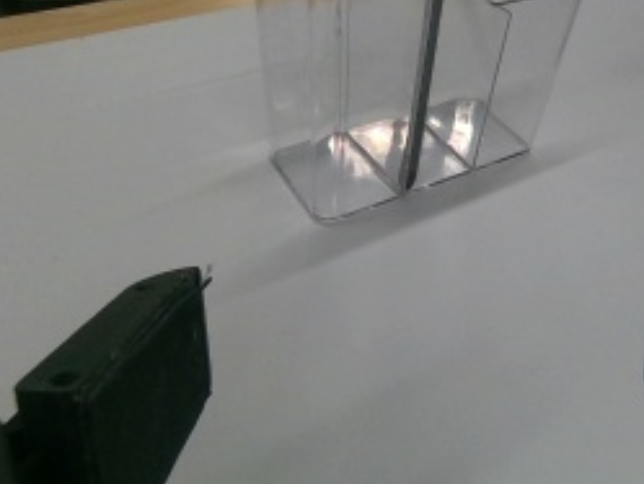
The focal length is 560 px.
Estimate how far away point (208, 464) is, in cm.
17.3
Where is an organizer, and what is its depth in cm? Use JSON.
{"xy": [412, 55], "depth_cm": 20.7}
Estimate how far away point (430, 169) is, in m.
0.260
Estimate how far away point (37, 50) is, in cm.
33.2
